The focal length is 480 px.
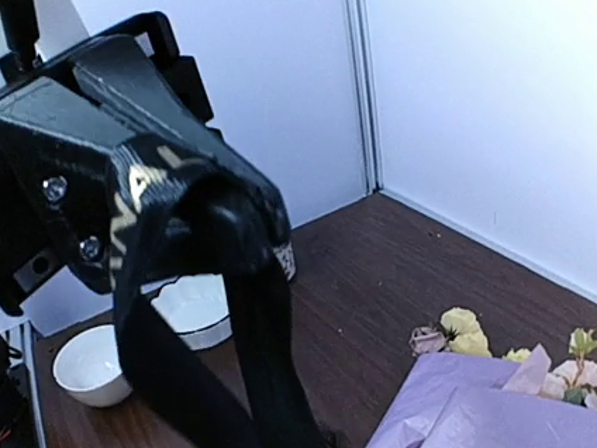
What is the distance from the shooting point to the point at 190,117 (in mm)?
102

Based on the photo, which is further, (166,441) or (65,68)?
(166,441)

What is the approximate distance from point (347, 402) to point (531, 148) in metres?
0.431

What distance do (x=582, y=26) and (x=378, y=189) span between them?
1.878 feet

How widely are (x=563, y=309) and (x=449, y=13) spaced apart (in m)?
0.467

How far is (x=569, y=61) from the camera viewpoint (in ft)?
1.693

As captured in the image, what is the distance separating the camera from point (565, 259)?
0.626 m

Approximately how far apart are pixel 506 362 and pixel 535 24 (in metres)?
0.435

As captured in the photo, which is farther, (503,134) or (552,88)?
(503,134)

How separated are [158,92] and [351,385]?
48.8 cm

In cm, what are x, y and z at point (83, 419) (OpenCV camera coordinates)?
(-27.6, 24.6, 53.2)

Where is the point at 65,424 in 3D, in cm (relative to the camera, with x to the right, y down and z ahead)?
(-30.1, 25.5, 52.7)

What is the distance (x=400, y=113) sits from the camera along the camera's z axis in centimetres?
85.5

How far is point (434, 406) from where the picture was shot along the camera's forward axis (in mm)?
385

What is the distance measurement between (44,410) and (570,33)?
0.844 m

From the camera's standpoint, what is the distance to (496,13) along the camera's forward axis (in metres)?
0.588

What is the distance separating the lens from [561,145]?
57.4 cm

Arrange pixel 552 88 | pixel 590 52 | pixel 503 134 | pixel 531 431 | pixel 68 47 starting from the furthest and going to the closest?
1. pixel 503 134
2. pixel 552 88
3. pixel 590 52
4. pixel 531 431
5. pixel 68 47

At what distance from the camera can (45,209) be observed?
119 millimetres

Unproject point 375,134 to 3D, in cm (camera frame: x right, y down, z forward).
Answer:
(15.3, -17.9, 93.9)

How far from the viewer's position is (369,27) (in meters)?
0.837

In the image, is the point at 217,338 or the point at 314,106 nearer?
the point at 217,338

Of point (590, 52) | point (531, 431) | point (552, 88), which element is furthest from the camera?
point (552, 88)
